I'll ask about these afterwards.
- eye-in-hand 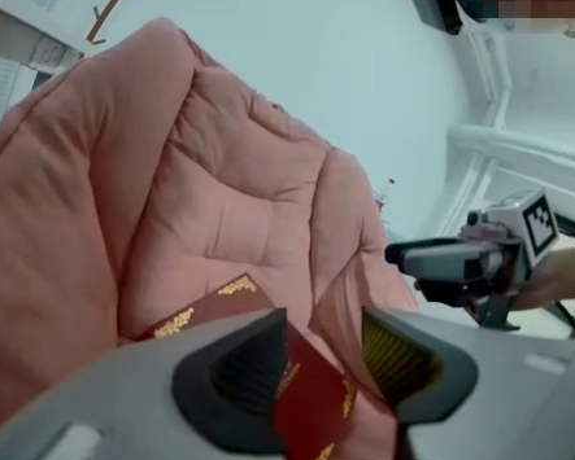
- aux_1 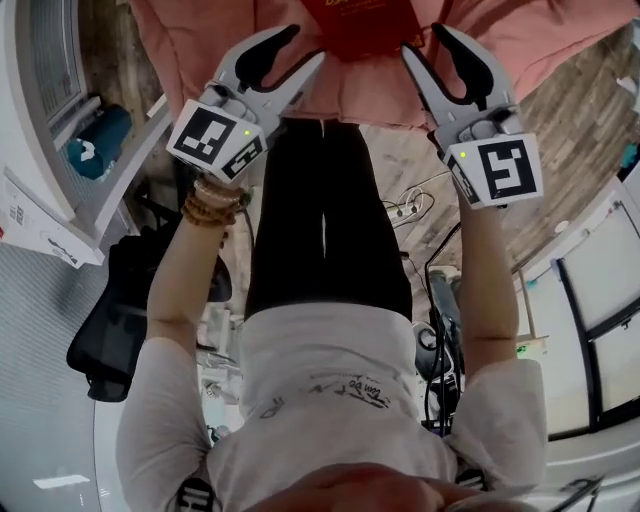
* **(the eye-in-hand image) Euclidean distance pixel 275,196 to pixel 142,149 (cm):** 27.7
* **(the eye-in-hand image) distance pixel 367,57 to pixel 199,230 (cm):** 152.1
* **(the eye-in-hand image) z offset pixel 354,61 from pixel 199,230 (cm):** 65.8
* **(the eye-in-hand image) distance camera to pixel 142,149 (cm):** 22.6
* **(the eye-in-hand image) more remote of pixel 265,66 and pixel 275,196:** pixel 265,66
